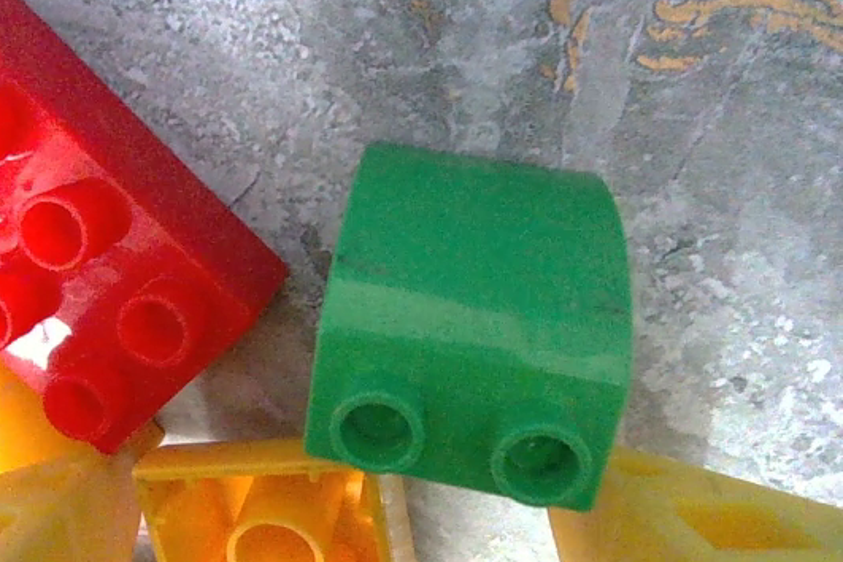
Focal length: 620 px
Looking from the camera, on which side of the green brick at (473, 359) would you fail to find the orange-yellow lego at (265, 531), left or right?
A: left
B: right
B
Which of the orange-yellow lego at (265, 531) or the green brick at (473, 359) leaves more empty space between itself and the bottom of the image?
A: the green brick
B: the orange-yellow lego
A
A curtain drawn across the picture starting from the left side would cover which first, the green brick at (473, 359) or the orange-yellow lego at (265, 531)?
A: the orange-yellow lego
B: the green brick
A
